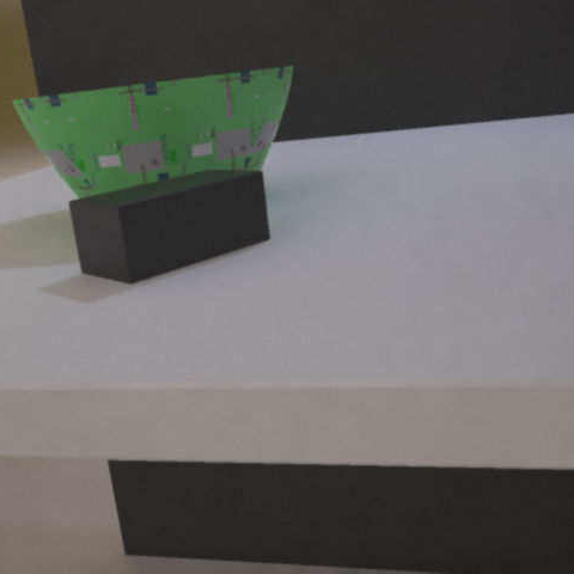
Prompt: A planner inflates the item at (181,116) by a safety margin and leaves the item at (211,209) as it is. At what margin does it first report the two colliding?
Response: 3.7 cm

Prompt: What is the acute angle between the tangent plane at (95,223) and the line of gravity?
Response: 0°

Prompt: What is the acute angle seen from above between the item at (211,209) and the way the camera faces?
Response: 46°

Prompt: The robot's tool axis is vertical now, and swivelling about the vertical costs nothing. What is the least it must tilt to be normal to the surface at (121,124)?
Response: 69°

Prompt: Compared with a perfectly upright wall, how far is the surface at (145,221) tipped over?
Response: 0°

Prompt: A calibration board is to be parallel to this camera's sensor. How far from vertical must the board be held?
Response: 16°

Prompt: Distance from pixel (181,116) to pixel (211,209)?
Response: 9.9 cm

